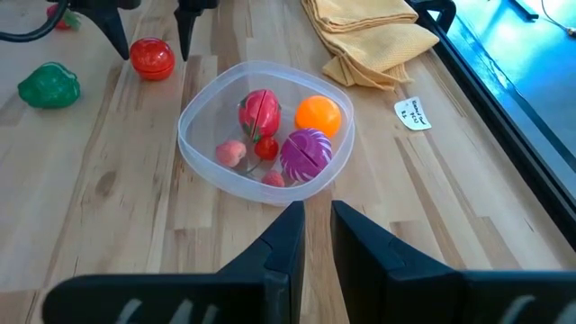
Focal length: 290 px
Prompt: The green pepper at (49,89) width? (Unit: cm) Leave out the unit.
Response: 5.9

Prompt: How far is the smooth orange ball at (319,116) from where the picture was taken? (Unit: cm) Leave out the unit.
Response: 32.7

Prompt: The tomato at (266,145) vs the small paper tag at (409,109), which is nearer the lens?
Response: tomato

